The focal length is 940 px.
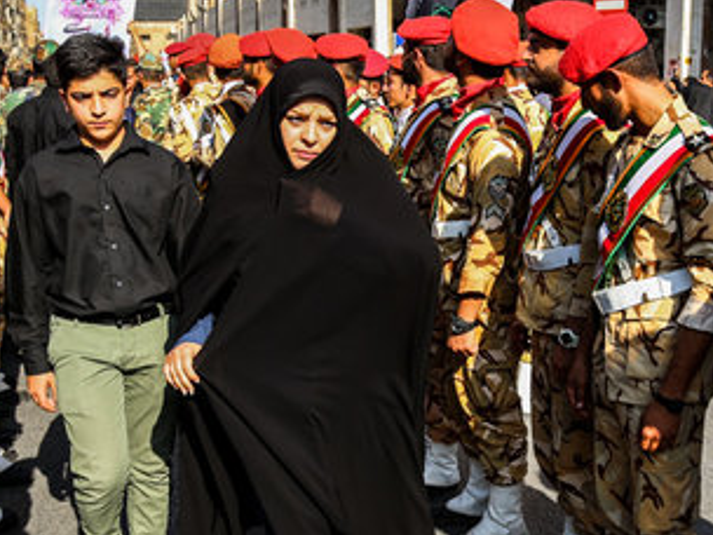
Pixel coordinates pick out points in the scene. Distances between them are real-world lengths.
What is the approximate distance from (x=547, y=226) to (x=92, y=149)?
1862mm

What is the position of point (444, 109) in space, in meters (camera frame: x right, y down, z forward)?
(0.44, -0.78, 4.68)

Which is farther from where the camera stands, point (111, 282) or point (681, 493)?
point (111, 282)

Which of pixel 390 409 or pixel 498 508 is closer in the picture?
pixel 390 409

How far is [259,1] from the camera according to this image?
41530 millimetres

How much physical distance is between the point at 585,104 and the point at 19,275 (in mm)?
2310

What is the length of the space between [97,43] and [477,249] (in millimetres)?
1762

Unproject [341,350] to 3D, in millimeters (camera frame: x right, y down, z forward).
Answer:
(-44, 262, 2974)

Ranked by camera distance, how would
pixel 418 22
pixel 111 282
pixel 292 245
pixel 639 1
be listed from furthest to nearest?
pixel 639 1
pixel 418 22
pixel 111 282
pixel 292 245

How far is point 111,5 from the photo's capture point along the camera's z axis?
8.62 m

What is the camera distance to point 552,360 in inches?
146

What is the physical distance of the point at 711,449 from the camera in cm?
520

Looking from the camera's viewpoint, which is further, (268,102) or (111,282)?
(111,282)

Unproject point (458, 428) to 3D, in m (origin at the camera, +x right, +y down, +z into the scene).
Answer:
(0.49, 0.77, 4.47)

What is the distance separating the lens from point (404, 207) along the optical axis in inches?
122

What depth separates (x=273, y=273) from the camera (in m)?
2.92

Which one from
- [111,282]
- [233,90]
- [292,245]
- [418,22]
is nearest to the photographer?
[292,245]

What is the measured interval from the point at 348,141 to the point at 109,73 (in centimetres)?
133

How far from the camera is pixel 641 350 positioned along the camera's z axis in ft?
9.76

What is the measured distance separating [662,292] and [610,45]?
82 cm

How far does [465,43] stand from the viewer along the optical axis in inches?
172

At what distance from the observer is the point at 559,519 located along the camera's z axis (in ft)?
14.6

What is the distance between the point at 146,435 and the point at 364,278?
58.9 inches
